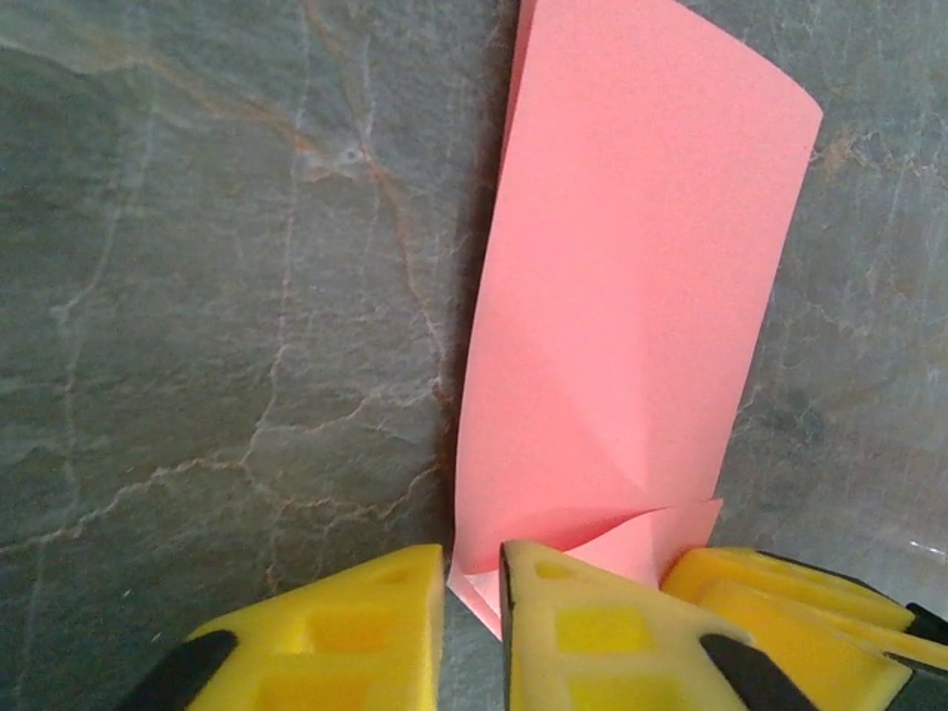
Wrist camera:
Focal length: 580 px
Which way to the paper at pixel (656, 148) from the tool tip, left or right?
right
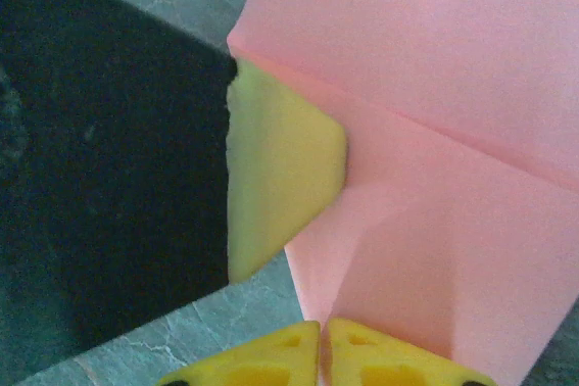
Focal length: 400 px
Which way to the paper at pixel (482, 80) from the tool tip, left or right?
right
